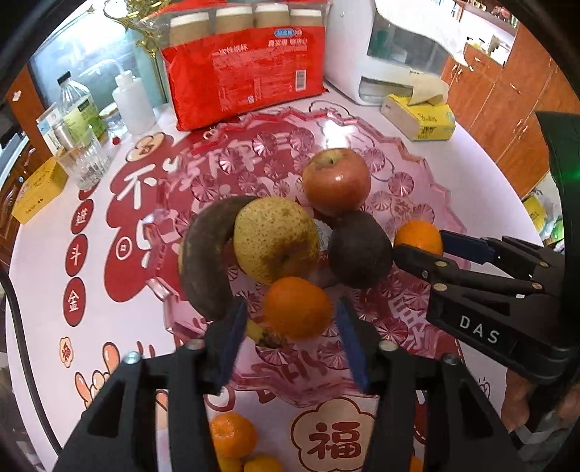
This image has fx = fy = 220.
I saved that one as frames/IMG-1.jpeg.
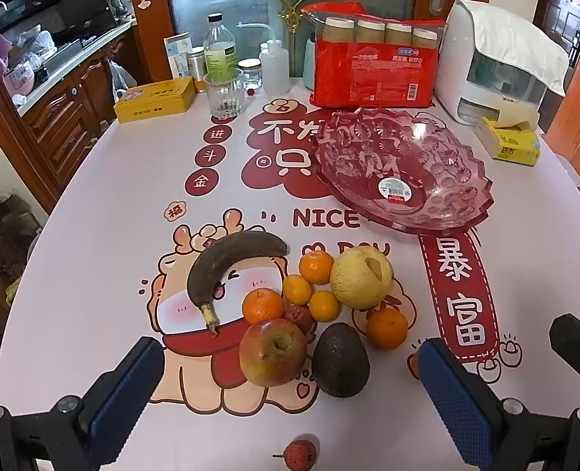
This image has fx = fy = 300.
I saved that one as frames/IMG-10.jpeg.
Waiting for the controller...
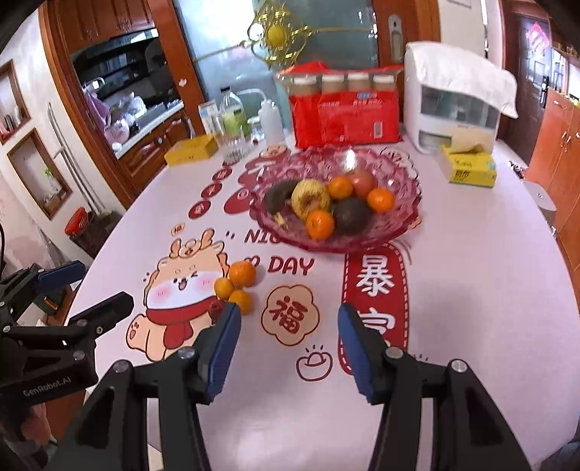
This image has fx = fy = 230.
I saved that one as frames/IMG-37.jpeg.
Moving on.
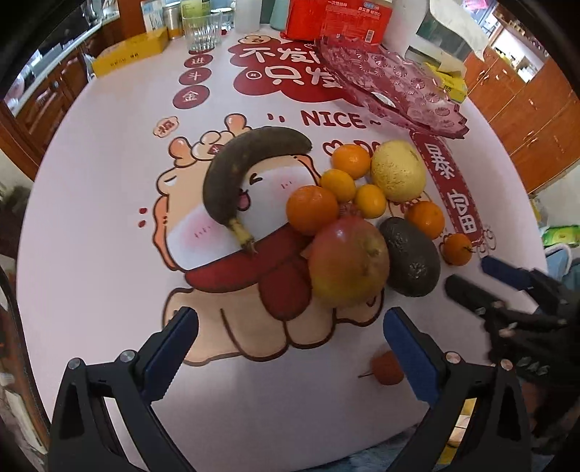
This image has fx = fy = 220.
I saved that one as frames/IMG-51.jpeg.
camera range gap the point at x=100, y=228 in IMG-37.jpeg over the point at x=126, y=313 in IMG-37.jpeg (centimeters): 104.5
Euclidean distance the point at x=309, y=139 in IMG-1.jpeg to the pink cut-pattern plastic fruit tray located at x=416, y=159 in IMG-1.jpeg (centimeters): 12.5
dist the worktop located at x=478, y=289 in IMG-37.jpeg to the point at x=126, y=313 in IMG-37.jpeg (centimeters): 42.9
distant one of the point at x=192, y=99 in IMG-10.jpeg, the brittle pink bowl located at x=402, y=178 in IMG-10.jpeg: point at x=192, y=99 in IMG-10.jpeg
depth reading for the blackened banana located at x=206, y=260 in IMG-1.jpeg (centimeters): 14.2
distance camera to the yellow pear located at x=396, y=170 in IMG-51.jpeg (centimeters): 18.3
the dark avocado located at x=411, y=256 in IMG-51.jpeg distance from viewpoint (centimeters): 16.7
